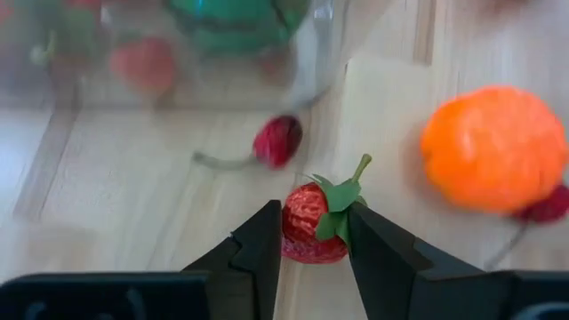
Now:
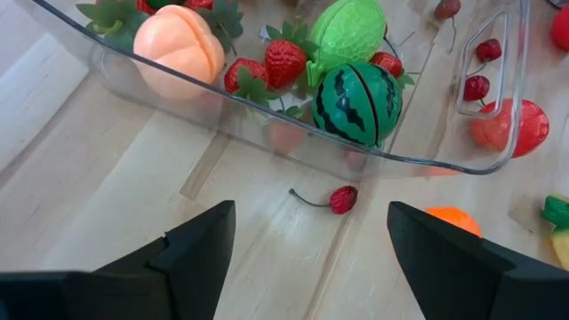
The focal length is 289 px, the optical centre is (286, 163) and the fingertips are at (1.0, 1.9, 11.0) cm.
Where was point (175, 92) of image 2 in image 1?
out of view
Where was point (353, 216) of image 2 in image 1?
[313, 163]
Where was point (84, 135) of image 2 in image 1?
out of view
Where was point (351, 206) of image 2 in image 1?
[293, 148]
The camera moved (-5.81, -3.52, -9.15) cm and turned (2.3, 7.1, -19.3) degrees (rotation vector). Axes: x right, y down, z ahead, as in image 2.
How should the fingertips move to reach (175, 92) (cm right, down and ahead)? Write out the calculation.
Same point in image 1: out of view, so can't triangulate
Estimated depth: about 18.1 cm
Right of the camera = (x - centre x) * depth / focal length = (175 - 286) * 18.1 / 289 = -7.0 cm
Down from the camera = (y - centre y) * depth / focal length = (92 - 163) * 18.1 / 289 = -4.4 cm
From the fingertips = (right, down, depth) - fingertips = (-7.0, -4.4, 18.1) - (1.0, 1.9, 11.0) = (-8.0, -6.3, 7.1) cm
Between the fingers? no
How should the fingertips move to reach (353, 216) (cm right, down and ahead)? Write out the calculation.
Same point in image 1: (313, 163)
Lens distortion: small
Corrected for the turn = (313, 163) rotated by (-2.3, -7.1, 19.3) degrees = (274, 177)
Disparity in x = 274 - 353 = -79 px
Pixels from centre = 274 - 286 = -12 px
Depth = (focal length * move right - pixels from centre * move ahead) / disparity = (289 * (-5.81) - (-12) * (-9.15)) / (-79) = (-1679.09 - 109.8) / (-79) = -1788.89 / (-79) = 22.6 cm
Right of the camera = (x - centre x) * depth / focal length = (353 - 286) * 22.6 / 289 = 5.2 cm
Down from the camera = (y - centre y) * depth / focal length = (216 - 163) * 22.6 / 289 = 4.1 cm
From the fingertips = (right, down, depth) - fingertips = (5.2, 4.1, 22.6) - (1.0, 1.9, 11.0) = (4.2, 2.2, 11.6) cm
Between the fingers? no
